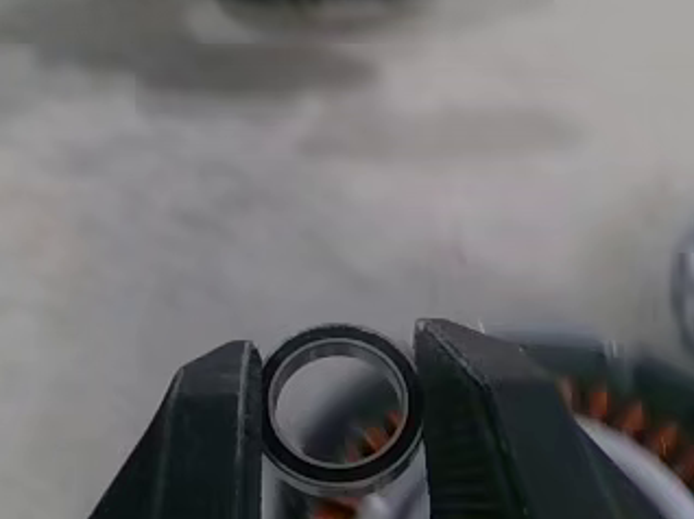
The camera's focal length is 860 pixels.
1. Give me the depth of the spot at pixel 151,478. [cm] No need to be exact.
7 centimeters
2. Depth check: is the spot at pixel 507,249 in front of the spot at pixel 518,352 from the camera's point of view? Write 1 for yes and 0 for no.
0
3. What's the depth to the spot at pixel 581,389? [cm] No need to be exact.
16 centimeters
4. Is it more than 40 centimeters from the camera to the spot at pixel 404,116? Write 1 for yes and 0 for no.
0
